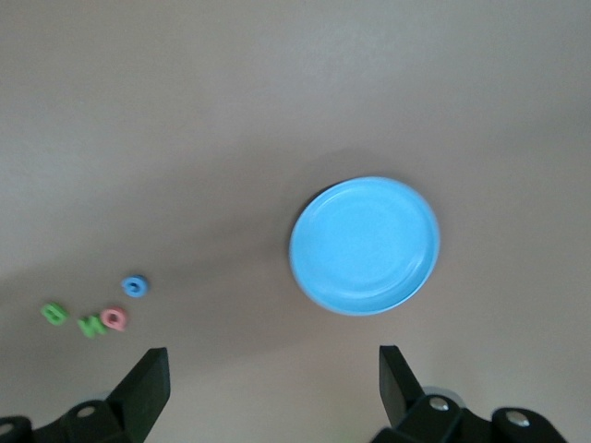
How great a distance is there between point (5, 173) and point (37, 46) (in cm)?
16.9

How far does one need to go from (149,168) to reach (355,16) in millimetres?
316

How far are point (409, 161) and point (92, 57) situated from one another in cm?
41.2

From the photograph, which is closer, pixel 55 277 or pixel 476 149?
pixel 476 149

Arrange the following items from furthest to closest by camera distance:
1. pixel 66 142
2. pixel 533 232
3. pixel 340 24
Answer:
1. pixel 533 232
2. pixel 66 142
3. pixel 340 24

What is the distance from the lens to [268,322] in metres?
0.539

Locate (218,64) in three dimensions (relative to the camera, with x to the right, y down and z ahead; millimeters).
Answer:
(-95, -192, 428)

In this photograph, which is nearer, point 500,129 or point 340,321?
point 500,129

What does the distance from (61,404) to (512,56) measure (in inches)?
32.93

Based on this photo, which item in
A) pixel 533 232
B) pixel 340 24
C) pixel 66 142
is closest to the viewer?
pixel 340 24

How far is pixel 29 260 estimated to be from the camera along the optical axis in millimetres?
504

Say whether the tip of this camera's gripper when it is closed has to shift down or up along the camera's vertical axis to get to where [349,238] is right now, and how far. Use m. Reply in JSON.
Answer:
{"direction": "up", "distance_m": 0.038}

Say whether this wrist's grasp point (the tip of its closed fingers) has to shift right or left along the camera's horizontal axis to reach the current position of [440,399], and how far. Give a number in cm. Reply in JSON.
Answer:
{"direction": "right", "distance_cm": 5.2}

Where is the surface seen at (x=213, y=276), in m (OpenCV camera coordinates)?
(-0.121, 0.077, 0.515)

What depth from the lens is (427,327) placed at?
1.790ft

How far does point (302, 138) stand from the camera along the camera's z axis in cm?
45.7

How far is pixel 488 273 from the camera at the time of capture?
519 millimetres

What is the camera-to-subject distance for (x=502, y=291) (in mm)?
529

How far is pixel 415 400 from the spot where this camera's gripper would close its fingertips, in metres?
0.071

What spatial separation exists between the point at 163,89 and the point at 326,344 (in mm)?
426

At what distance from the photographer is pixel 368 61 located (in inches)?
16.92

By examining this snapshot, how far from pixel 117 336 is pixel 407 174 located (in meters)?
0.490

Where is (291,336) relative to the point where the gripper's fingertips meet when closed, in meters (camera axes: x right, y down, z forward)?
(0.001, 0.114, 0.384)

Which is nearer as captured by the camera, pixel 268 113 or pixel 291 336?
pixel 268 113

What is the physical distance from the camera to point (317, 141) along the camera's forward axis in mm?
459

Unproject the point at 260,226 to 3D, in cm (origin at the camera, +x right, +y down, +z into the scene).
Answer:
(-5.1, 0.5, 49.3)

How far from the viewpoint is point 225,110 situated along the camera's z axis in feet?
1.461
